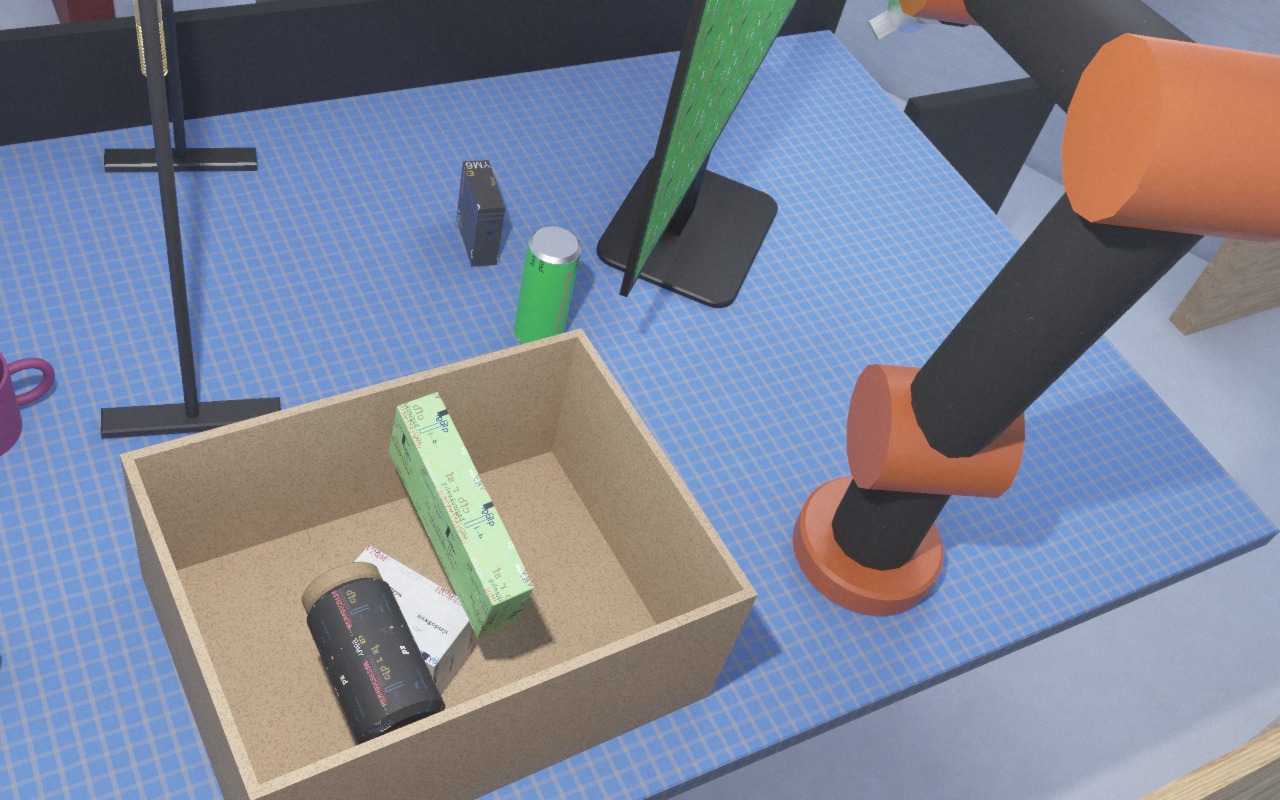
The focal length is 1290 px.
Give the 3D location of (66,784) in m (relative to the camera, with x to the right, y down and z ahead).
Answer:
(-0.436, 0.292, 0.979)

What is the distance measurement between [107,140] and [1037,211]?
7.820 ft

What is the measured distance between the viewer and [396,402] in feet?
3.565

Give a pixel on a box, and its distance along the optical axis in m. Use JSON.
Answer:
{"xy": [480, 213], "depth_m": 1.362}

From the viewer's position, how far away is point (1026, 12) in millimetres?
903

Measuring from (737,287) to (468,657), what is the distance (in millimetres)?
563

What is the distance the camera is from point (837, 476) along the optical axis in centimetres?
132.5

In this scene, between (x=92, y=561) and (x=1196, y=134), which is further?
(x=92, y=561)

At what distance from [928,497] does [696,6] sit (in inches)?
18.16

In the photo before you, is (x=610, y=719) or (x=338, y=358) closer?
(x=610, y=719)

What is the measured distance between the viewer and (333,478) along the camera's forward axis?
1123 mm

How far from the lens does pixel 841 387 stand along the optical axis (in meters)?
1.409

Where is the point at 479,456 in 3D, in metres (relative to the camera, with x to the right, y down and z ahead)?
(-0.151, 0.053, 1.213)

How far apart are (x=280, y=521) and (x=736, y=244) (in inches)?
25.34

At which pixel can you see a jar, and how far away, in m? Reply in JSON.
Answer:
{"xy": [369, 651], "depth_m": 0.944}

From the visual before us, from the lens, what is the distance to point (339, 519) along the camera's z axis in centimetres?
117.4

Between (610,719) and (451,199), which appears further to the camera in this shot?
(451,199)

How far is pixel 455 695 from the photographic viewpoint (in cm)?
108.4

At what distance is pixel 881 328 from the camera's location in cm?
148.3
